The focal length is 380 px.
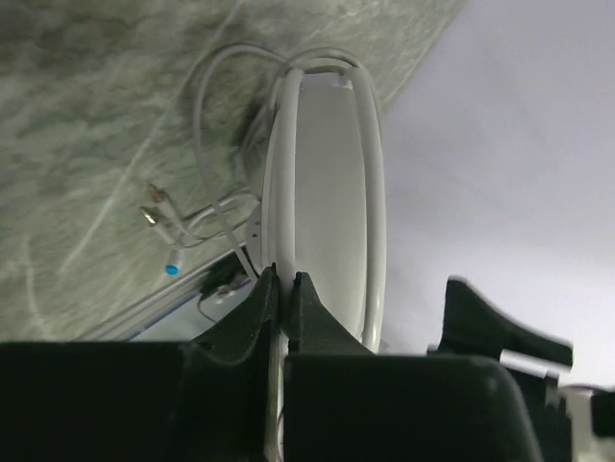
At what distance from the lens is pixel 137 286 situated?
325 mm

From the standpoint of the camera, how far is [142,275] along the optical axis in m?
0.32

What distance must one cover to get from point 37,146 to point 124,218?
0.292ft

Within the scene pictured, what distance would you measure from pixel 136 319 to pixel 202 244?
0.334ft

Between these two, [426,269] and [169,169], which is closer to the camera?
[169,169]

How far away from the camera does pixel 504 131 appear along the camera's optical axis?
58.1 centimetres

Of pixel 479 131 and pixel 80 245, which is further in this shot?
pixel 479 131

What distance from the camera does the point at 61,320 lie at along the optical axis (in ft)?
0.86

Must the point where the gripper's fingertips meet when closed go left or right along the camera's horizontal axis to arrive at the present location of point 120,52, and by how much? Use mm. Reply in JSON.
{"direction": "left", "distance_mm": 69}

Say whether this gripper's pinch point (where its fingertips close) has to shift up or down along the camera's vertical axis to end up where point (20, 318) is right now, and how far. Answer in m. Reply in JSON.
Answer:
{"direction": "down", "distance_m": 0.033}

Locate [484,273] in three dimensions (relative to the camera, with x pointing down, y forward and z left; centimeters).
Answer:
(7.3, 68.1, -32.5)

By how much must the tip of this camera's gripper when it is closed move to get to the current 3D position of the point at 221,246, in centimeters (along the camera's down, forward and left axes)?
(-0.2, 28.0, 9.1)

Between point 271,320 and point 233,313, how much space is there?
10 mm

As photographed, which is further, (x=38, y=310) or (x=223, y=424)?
(x=38, y=310)

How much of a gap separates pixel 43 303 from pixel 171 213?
0.322ft

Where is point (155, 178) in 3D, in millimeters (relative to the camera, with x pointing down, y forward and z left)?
(-34, 231, 93)

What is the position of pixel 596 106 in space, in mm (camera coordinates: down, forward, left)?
(-176, 515, -401)

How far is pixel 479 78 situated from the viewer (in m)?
0.57

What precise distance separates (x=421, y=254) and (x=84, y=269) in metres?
0.61

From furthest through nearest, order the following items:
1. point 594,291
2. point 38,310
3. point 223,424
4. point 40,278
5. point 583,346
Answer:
point 583,346 → point 594,291 → point 38,310 → point 40,278 → point 223,424

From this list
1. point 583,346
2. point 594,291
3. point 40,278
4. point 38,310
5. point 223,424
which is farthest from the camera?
point 583,346

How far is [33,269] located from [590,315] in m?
0.76

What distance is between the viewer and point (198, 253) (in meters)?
0.39

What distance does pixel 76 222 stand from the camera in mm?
203

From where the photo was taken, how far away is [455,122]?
0.61m

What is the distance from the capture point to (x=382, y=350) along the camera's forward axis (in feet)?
2.84

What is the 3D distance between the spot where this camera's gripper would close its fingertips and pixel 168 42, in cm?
11.7
